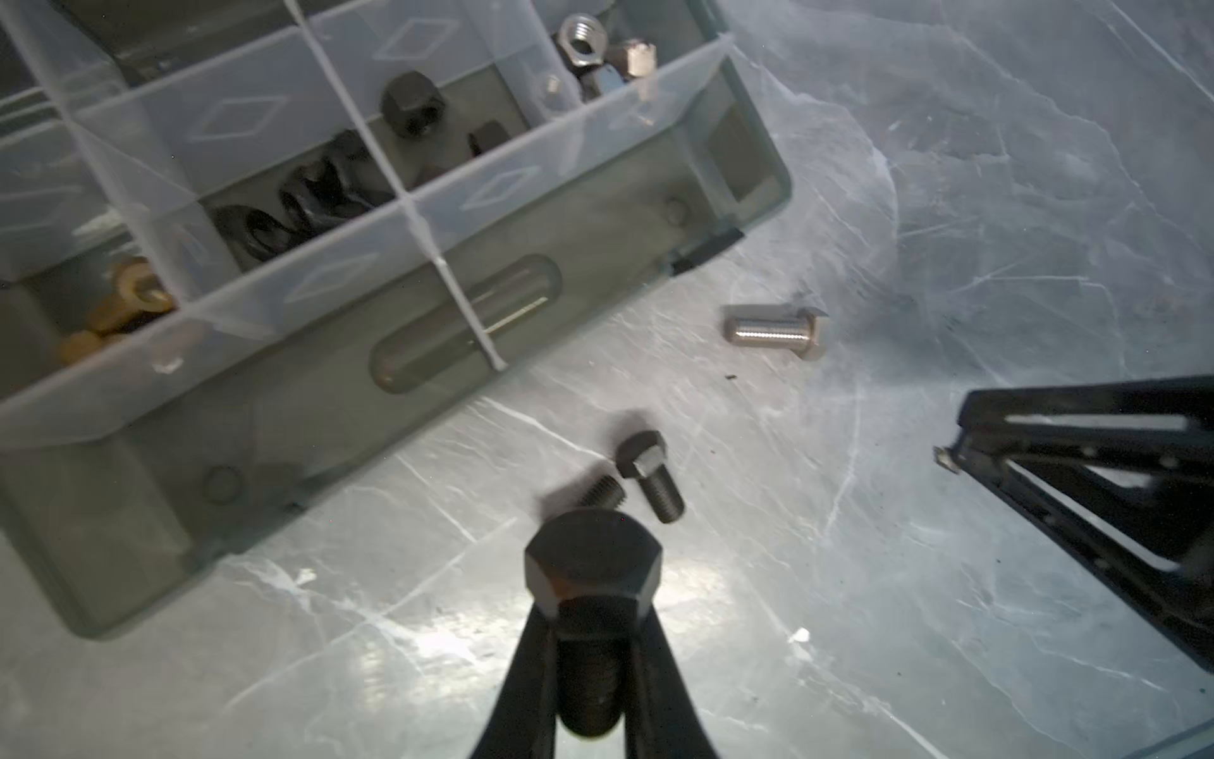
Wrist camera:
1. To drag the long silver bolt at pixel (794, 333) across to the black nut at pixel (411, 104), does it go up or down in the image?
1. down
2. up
2
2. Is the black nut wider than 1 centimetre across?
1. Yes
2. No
1
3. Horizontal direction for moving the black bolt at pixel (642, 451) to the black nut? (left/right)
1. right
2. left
2
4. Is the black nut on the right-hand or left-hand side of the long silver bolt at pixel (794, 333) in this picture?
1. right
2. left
2
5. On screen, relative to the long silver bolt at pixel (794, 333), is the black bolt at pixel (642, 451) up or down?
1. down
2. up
1
